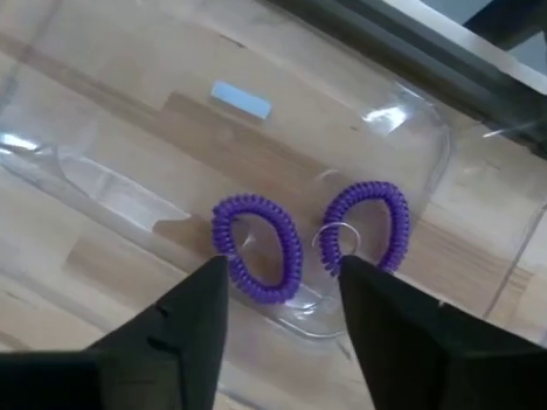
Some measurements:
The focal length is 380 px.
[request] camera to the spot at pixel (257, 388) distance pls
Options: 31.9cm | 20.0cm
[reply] 20.0cm
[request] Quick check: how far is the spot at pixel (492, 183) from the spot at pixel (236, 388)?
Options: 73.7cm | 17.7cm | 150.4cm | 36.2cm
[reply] 17.7cm
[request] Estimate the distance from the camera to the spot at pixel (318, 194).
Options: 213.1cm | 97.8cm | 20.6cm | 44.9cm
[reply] 20.6cm
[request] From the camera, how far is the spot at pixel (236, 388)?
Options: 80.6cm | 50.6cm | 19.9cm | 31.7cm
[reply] 19.9cm
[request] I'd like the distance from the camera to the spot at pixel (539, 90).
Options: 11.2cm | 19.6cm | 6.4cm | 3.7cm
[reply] 19.6cm
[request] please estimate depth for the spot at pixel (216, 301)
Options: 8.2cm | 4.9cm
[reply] 8.2cm
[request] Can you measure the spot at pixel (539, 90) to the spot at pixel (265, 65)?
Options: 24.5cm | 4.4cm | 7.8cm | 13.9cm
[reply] 13.9cm
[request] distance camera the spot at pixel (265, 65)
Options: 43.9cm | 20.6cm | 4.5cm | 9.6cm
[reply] 20.6cm
